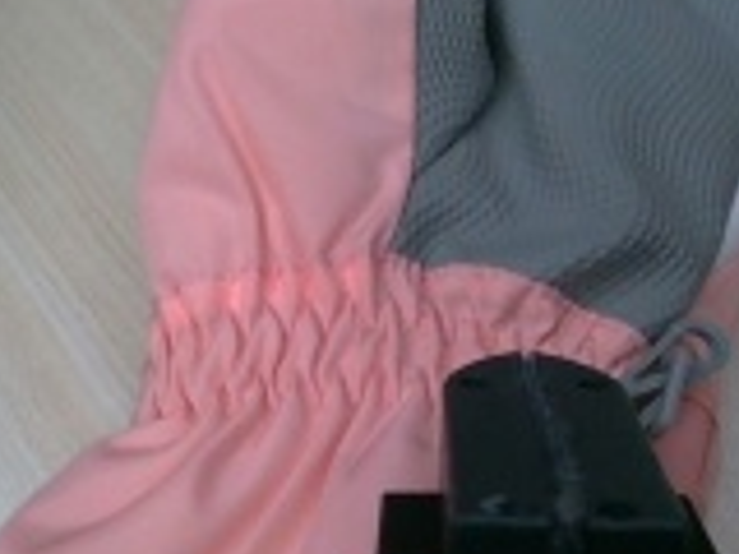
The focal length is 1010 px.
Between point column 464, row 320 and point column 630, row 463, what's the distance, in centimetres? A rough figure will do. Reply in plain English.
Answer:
Straight-line distance, point column 464, row 320 to point column 630, row 463: 7 centimetres.
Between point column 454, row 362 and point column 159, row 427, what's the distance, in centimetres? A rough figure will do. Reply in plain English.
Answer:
Straight-line distance, point column 454, row 362 to point column 159, row 427: 5 centimetres.
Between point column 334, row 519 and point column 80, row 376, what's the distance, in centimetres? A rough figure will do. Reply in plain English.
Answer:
Straight-line distance, point column 334, row 519 to point column 80, row 376: 6 centimetres.
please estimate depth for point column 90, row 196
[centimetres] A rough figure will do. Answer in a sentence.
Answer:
Measured from the camera, point column 90, row 196 is 19 centimetres away.
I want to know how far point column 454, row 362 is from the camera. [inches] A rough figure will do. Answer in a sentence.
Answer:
In this image, the depth of point column 454, row 362 is roughly 6 inches.
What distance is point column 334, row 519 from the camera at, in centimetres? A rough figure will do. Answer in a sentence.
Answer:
The camera is separated from point column 334, row 519 by 13 centimetres.
